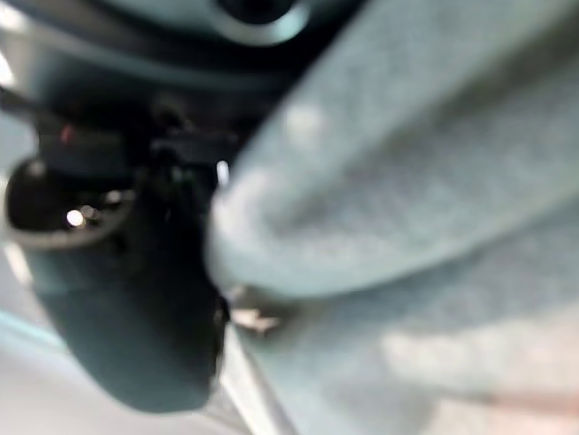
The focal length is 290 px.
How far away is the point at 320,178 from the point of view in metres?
0.066

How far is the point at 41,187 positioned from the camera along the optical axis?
0.071 metres

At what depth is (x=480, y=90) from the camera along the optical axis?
6.6 centimetres

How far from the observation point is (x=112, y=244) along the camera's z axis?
0.064m

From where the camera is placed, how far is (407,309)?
82 mm

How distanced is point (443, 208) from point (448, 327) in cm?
3.6

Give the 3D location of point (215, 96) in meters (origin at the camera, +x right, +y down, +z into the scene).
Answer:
(-0.014, -0.024, 0.058)

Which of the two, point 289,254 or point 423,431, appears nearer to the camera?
point 289,254

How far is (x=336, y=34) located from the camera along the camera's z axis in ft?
0.163

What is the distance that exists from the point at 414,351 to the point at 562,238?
46 mm

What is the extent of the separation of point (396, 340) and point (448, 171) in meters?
0.049

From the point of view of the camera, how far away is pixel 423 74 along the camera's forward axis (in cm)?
6.6

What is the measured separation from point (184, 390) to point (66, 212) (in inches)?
2.34

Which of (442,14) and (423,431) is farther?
(423,431)

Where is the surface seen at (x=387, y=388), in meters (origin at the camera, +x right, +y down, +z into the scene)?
(0.030, 0.053, 0.090)

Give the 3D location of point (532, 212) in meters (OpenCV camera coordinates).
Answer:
(0.053, -0.001, 0.065)

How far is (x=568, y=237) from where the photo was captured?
6.8 cm

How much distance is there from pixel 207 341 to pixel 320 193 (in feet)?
0.184

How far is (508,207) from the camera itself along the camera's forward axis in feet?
0.212

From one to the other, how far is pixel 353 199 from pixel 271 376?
0.067 meters

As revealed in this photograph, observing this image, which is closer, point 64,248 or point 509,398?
point 64,248
